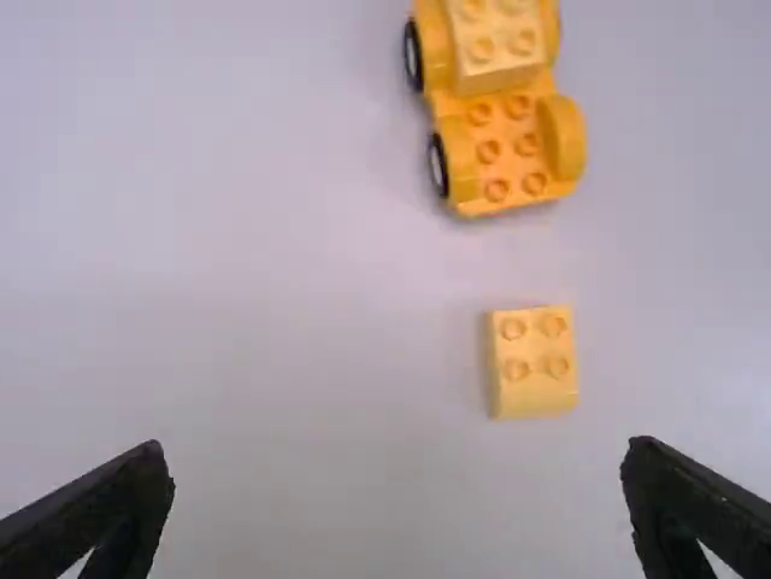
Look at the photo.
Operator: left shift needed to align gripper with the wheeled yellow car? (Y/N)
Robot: N
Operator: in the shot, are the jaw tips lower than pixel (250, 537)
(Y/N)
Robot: N
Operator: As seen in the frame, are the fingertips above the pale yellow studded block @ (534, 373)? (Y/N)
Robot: N
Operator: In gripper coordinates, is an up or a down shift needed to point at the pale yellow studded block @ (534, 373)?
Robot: down
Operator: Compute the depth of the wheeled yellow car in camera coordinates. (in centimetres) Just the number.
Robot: 18.9
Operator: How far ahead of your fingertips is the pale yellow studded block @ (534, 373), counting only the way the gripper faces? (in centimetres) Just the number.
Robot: 8.9
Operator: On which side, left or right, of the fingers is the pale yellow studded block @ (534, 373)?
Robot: right
